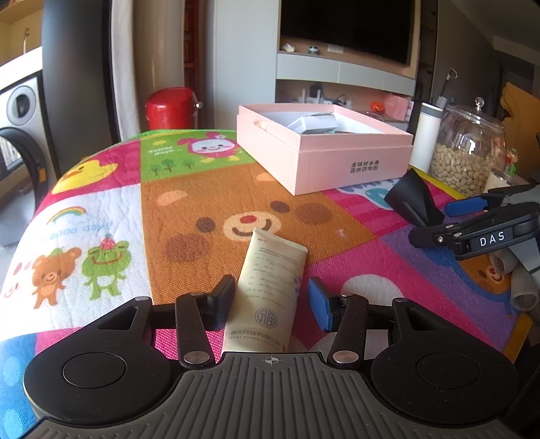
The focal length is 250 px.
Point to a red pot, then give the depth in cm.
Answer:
(170, 108), 100.0 cm

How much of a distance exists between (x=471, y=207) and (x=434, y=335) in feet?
0.830

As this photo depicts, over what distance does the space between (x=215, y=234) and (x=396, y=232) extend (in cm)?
17.4

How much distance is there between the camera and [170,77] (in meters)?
1.213

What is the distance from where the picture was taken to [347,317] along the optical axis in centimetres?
8.1

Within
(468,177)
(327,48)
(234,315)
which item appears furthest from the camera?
(327,48)

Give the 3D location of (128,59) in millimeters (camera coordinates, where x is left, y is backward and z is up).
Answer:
(622, -810, 716)

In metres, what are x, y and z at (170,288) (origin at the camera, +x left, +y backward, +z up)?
(0.068, -0.162, -0.047)

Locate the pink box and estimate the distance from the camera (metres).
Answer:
(338, 165), 0.272 metres

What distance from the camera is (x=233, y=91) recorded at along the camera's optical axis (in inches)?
61.42

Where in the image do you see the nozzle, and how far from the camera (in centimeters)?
[412, 199], 22.6 centimeters

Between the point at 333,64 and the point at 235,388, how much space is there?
7.249 ft

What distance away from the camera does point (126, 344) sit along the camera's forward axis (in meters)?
0.059

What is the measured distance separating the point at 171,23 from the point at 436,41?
3088 millimetres

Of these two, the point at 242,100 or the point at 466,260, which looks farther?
the point at 242,100

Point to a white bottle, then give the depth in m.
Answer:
(425, 138), 0.572 m

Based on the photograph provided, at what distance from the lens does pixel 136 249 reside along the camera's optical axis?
190 millimetres

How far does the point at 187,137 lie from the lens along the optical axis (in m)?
0.438

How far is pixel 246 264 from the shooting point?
0.151m

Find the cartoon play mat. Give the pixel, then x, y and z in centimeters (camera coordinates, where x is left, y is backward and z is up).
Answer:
[101, 220], at (17.3, -21.9, 0.2)

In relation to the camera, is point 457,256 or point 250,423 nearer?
point 250,423

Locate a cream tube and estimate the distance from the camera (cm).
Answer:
(270, 287), 13.7 cm

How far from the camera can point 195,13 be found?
1301 mm
